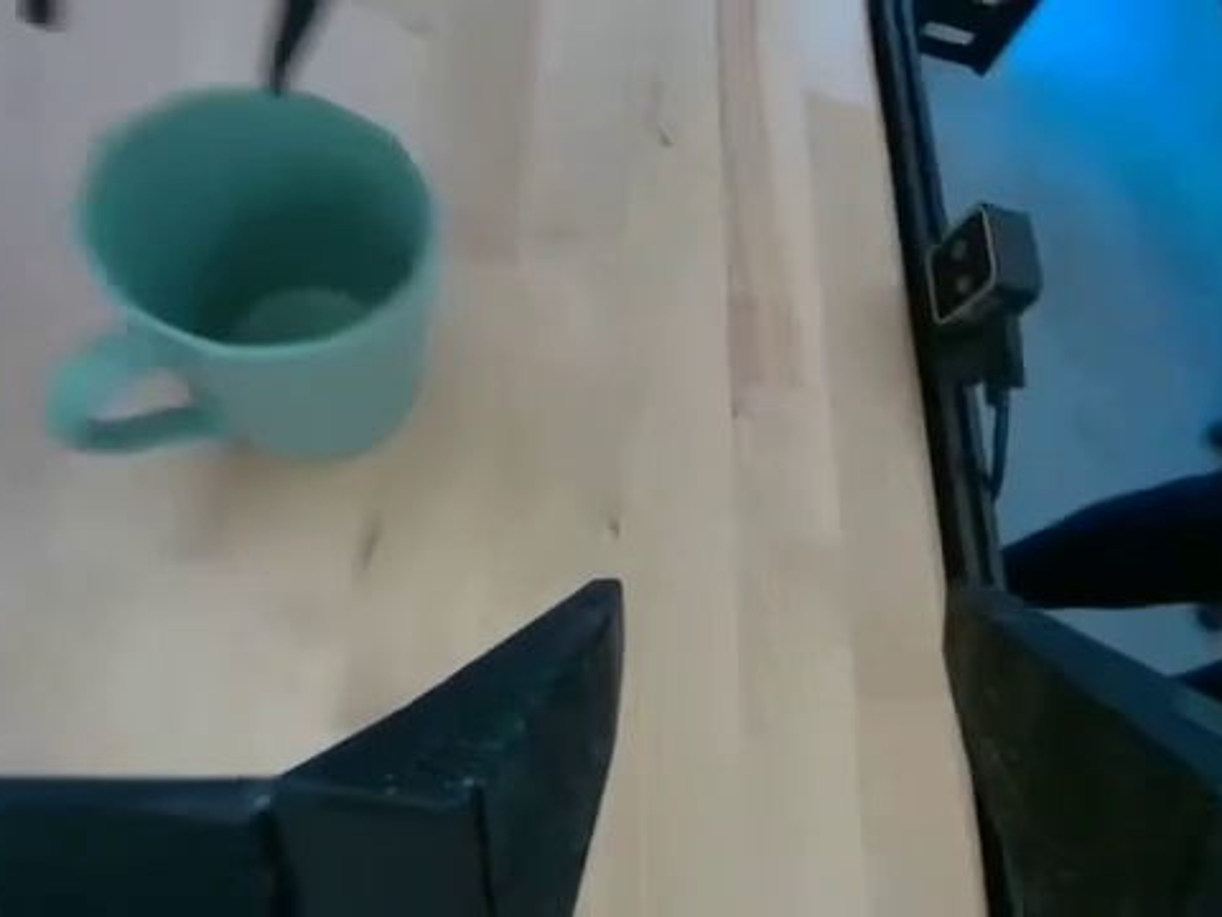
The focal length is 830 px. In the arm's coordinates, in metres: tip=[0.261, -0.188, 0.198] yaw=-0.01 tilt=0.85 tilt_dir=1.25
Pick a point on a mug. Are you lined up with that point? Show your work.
Mug: at (266, 268)
Spot straight below the gripper: (542, 769)
Gap right in the picture ≈ -0.119 m
Gap up in the picture ≈ 0.163 m
Picture right, in the arm's axes = (cos(yaw), sin(yaw)) = (cos(-0.01), sin(-0.01)) = (1.000, -0.010)
Picture up, in the arm's axes = (-sin(yaw), cos(yaw)) = (0.010, 1.000)
Move = gap right × picture right + gap up × picture up = -0.119 × (1.000, -0.010) + 0.163 × (0.010, 1.000) = (-0.117, 0.164) m
New position = tip + move = (0.261, -0.188) + (-0.117, 0.164) = (0.144, -0.024) m
Distance to move = √((-0.117)² + 0.164²) = 0.201 m
Lined up (within 0.02 m)? 0.201 ≥ 0.02, so no
